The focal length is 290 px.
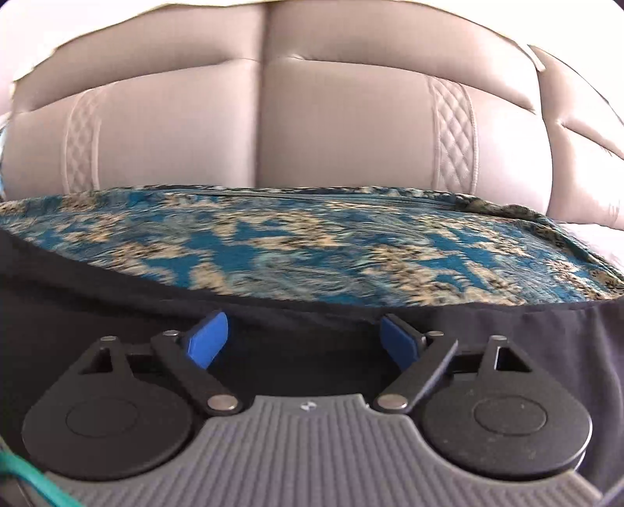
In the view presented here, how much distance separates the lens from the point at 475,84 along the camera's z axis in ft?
1.450

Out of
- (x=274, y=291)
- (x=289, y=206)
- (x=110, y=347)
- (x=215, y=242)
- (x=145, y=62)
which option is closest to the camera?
(x=110, y=347)

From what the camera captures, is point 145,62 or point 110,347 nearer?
point 110,347

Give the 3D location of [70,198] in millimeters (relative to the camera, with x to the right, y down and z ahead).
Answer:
(-417, -87, 378)

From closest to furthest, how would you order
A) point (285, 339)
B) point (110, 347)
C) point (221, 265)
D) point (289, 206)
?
point (110, 347) < point (285, 339) < point (221, 265) < point (289, 206)

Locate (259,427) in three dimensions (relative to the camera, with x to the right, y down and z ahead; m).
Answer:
(-0.010, 0.035, 0.049)

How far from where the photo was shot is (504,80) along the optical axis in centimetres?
44.1

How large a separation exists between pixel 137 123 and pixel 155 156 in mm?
73

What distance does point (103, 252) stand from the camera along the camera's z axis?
0.737 feet

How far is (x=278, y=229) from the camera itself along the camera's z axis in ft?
0.932

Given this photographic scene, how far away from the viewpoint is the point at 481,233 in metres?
0.310

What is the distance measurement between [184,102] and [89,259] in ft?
1.034

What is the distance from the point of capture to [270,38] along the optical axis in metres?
0.434

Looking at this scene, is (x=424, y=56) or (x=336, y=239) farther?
(x=424, y=56)

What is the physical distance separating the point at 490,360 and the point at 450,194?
0.431m

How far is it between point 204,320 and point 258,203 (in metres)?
0.274

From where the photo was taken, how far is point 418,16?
400 mm

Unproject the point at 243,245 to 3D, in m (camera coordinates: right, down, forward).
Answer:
(-0.056, -0.003, 0.251)

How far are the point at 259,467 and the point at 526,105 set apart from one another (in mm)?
756

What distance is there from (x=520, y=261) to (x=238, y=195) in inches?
14.65

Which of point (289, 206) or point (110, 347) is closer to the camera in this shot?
point (110, 347)

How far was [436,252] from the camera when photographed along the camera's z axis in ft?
0.833

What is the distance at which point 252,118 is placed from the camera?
43.4cm
